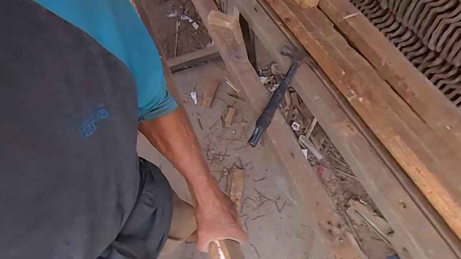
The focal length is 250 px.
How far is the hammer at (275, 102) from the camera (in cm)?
64.3
